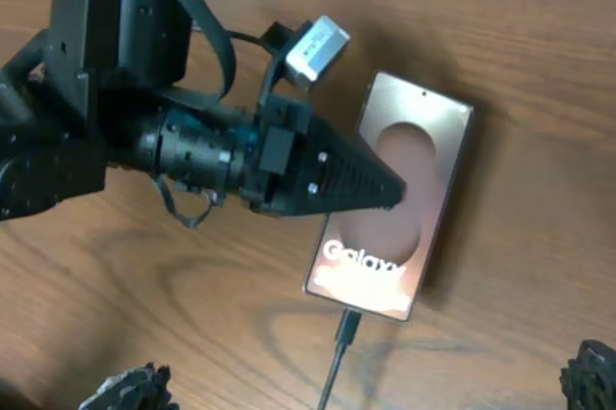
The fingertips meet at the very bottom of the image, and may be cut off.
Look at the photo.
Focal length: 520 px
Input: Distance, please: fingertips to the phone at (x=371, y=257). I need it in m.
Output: 0.280
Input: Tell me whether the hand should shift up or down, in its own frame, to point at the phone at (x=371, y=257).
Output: down
